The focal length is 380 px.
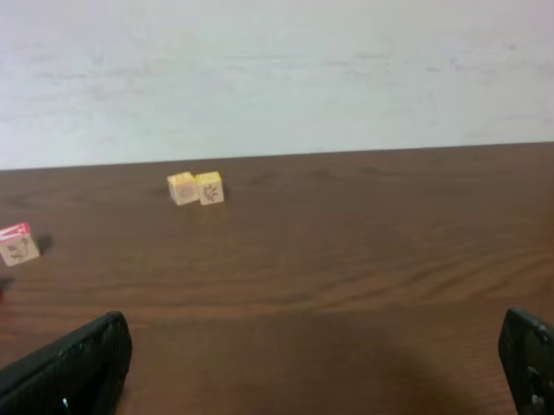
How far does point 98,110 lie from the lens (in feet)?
1.828

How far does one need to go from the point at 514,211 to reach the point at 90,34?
1.915ft

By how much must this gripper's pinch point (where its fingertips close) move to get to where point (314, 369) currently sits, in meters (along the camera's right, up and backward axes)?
(0.020, -0.085, -0.180)

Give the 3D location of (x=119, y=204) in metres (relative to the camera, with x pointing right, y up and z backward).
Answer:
(-0.202, 0.004, -0.501)

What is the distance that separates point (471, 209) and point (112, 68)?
508 millimetres

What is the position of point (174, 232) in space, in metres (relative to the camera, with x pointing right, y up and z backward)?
(-0.115, -0.028, -0.439)

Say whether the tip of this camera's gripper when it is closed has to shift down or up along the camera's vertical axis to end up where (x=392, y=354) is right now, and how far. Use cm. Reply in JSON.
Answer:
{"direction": "down", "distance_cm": 7.8}

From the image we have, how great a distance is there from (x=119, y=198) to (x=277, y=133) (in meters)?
0.241

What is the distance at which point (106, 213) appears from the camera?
48.3 centimetres

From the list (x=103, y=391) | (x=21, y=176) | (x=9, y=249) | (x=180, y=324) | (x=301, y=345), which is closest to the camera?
(x=103, y=391)

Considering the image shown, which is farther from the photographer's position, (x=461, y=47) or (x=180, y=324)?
(x=461, y=47)

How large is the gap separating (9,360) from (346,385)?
25.7cm

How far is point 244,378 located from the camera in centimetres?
27.3

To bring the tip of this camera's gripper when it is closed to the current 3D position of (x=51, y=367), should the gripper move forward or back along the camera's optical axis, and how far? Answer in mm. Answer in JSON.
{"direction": "back", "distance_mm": 20}

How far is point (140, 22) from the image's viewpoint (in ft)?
1.633

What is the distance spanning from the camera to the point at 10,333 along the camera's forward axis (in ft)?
1.069

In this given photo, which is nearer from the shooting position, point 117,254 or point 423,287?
point 423,287

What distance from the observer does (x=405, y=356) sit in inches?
10.89

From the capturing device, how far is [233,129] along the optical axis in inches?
22.49

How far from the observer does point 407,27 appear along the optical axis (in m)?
0.496

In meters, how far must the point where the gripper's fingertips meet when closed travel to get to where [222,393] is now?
0.200

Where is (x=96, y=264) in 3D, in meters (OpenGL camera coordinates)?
(-0.183, -0.058, -0.397)

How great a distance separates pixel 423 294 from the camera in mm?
329

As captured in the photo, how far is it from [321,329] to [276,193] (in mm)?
233

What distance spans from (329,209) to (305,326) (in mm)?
185

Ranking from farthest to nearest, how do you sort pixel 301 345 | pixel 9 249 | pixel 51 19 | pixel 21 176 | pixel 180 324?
pixel 21 176 → pixel 51 19 → pixel 9 249 → pixel 180 324 → pixel 301 345

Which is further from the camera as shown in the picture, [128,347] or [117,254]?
[117,254]
